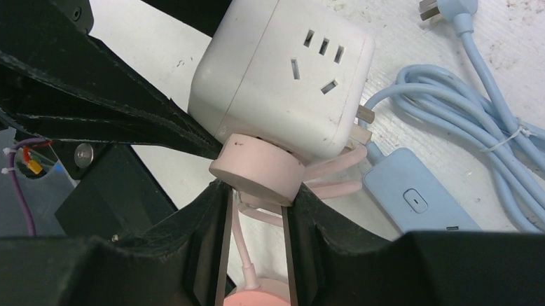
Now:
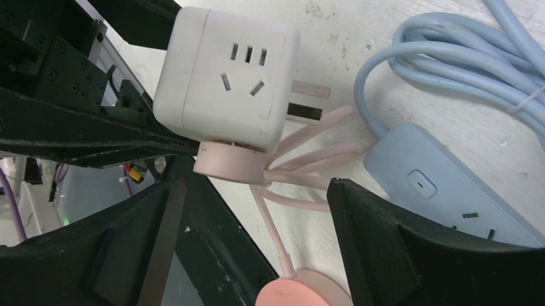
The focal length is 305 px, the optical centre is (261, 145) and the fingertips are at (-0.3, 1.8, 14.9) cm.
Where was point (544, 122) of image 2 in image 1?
[508, 162]
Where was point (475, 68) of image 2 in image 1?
[467, 115]
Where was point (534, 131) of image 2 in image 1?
[490, 168]
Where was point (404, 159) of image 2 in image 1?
[402, 179]
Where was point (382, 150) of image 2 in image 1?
[383, 171]
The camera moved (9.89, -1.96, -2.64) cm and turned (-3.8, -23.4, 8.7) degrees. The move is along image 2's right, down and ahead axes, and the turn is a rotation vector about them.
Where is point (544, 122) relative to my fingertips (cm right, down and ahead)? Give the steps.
In image 1: (508, 162)
Lens distortion: small
With the camera's turn undone = (508, 162) rotated by (3.8, 23.4, -8.7) degrees = (843, 69)
Disparity in x = 843 - 544 = 299 px
Pixels from centre = 843 - 261 = 582 px
Depth = (focal length * move right - pixels from centre * move ahead) / disparity = (305 * 9.89 - 582 * (-2.64)) / 299 = (3016.45 - (-1536.48)) / 299 = 4552.93 / 299 = 15.2 cm
Right of the camera ~ 14.3 cm
Down from the camera ~ -1.2 cm
Offset = (right, down, depth) - fingertips = (14.3, -1.2, 15.2) - (-0.3, 1.8, 14.9) = (14.6, -3.0, 0.3) cm
Would closing now pinch that exact spot? no
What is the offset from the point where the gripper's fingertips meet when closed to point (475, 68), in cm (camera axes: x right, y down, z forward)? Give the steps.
In image 1: (467, 115)
Lens distortion: small
With the camera's turn undone = (467, 115) rotated by (3.8, 23.4, -8.7) degrees = (730, 11)
Disparity in x = 730 - 475 = 255 px
Pixels from centre = 730 - 261 = 469 px
Depth = (focal length * move right - pixels from centre * move ahead) / disparity = (305 * 9.89 - 469 * (-2.64)) / 255 = (3016.45 - (-1238.16)) / 255 = 4254.61 / 255 = 16.7 cm
Right of the camera ~ 11.9 cm
Down from the camera ~ -4.3 cm
Offset = (right, down, depth) - fingertips = (11.9, -4.3, 16.7) - (-0.3, 1.8, 14.9) = (12.2, -6.1, 1.8) cm
Would closing now pinch that exact spot? no
